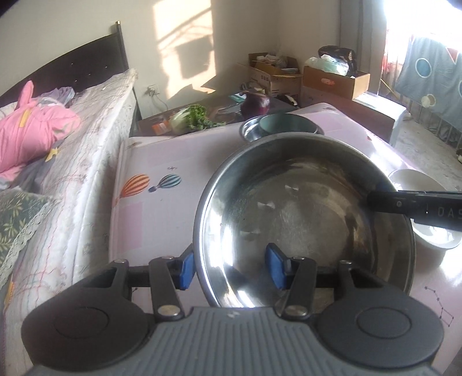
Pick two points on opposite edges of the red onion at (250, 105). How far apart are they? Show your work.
Actual size ≈ 8.9 cm
Edges: (240, 105), (269, 107)
Size in the image = √((269 − 240)² + (107 − 105)²) = 29 px
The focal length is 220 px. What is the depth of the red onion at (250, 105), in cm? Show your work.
Depth = focal length × actual size ÷ size in the image = 220 × 8.9 ÷ 29 = 67.5 cm
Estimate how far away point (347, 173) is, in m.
0.184
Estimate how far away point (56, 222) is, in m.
0.254
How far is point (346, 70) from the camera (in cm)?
90.9
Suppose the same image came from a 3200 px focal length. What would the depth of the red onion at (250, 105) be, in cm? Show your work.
Depth = focal length × actual size ÷ size in the image = 3200 × 8.9 ÷ 29 = 982.1 cm
